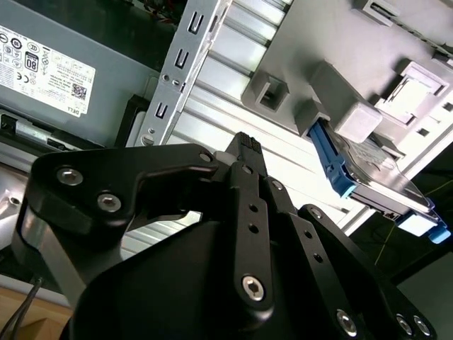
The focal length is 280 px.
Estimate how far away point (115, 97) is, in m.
0.201
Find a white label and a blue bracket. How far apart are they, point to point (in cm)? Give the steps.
White label: at (41, 74), depth ≈ 19.6 cm
Blue bracket: at (333, 161), depth ≈ 26.1 cm
Offset across the image ≈ 23.8 cm
Depth offset = 26.1 - 19.6 = 6.5 cm
Total distance = √(offset across the image² + depth offset²) = √(23.8² + 6.5²) = 24.7 cm
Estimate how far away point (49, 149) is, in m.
0.219
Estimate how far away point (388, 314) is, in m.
0.079
